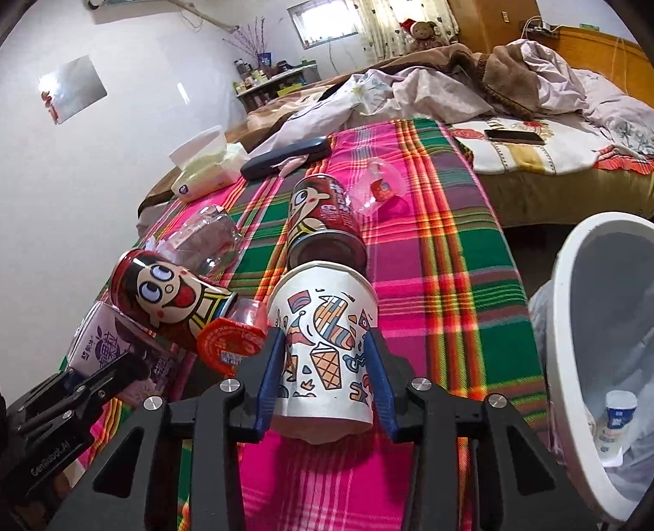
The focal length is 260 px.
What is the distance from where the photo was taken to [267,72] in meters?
2.007

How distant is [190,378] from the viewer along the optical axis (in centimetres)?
16.0

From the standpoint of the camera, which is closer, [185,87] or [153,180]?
[153,180]

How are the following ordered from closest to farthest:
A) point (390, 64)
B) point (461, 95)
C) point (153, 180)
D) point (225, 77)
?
1. point (461, 95)
2. point (390, 64)
3. point (153, 180)
4. point (225, 77)

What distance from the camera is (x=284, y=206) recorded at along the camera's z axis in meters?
0.287

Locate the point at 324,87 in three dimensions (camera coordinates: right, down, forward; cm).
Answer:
(-0.7, -103.4, 126.8)

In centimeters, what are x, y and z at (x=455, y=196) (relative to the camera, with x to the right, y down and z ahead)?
(11.2, -6.1, 20.4)

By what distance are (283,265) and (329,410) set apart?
0.142 m

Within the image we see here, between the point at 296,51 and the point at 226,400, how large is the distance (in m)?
2.890

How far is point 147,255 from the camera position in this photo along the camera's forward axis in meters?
0.137

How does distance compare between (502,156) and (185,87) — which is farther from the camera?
(185,87)

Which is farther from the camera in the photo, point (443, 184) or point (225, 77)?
point (225, 77)

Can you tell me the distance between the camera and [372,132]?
0.365 m

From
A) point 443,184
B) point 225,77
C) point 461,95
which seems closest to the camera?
point 443,184

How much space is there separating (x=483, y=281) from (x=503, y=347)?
46 millimetres

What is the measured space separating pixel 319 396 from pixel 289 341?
28 mm

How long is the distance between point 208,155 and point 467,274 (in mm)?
437

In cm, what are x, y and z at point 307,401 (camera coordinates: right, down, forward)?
(-0.7, 5.2, 9.0)

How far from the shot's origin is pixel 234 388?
7.2cm

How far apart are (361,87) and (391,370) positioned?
28.20 inches

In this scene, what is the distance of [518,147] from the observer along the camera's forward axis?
1.385 feet

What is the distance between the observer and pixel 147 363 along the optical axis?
0.445 feet

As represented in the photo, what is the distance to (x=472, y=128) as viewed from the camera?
0.540m
